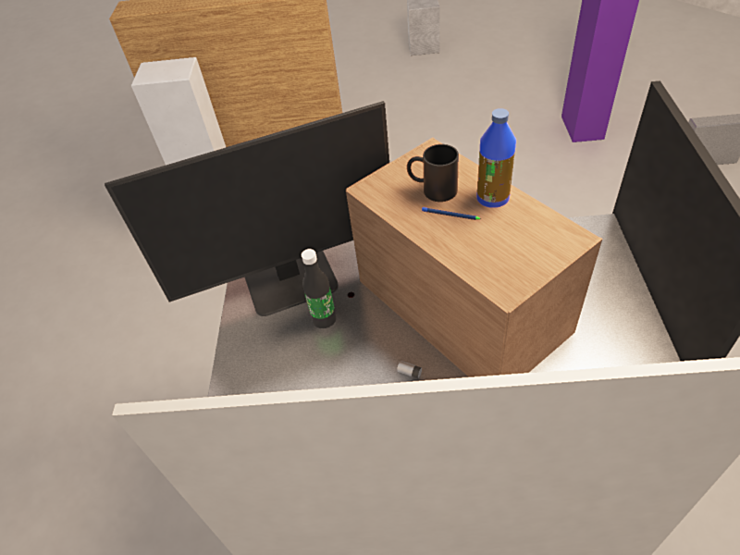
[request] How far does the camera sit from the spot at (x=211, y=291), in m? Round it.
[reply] 2.6 m.
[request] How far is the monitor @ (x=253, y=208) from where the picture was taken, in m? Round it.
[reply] 1.3 m.
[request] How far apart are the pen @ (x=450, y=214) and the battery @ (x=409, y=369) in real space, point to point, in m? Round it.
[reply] 0.4 m.
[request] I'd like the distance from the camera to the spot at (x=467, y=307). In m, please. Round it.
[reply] 1.1 m.
